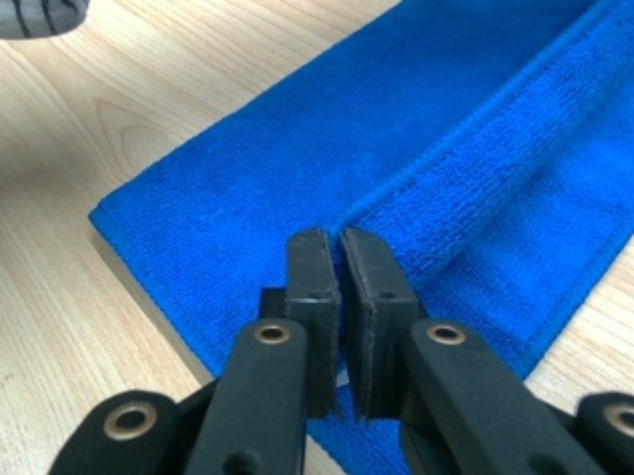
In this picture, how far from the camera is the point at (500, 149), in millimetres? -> It's roughly 155 millimetres from the lens.
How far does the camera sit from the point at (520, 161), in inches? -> Its depth is about 6.1 inches.
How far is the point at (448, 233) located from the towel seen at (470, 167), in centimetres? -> Best guess: 3.0 centimetres.
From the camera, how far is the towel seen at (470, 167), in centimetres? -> About 14.7 centimetres.
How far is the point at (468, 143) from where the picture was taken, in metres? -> 0.154 metres from the camera.
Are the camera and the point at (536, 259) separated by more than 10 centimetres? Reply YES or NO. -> YES.
